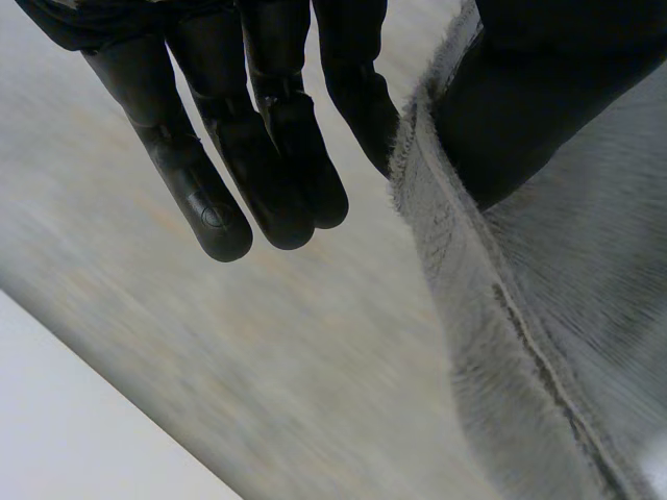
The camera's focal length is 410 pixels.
Operator: Figure out whether the surface at (x=154, y=472) or the surface at (x=27, y=270) is nearer the camera.
Robot: The surface at (x=154, y=472).
Operator: Can you tell how far the surface at (x=300, y=327) is from the camera? (Unit: centimetres)
Robot: About 54.6 cm.
Operator: So how far is the surface at (x=300, y=327) from the surface at (x=154, y=472)? (Unit: centimetres)
Robot: About 24.0 cm.
Operator: The surface at (x=355, y=386) from the surface at (x=27, y=270), distance? (Unit: centimetres)
Robot: About 48.8 cm.
